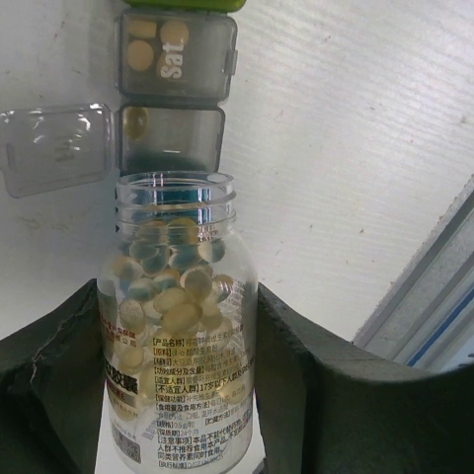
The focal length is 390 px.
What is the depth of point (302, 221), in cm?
19.3
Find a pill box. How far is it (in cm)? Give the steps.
Location: (177, 54)
Endpoints: (118, 56), (236, 56)
Span in the image = 236 − 118 = 118 px
Real span ≈ 3.9 cm
Depth = focal length × real span ÷ span in the image = 390 × 3.9 ÷ 118 = 12.9 cm
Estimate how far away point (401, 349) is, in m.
0.26
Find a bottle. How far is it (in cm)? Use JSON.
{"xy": [177, 281], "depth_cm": 10.3}
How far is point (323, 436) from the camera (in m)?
0.06
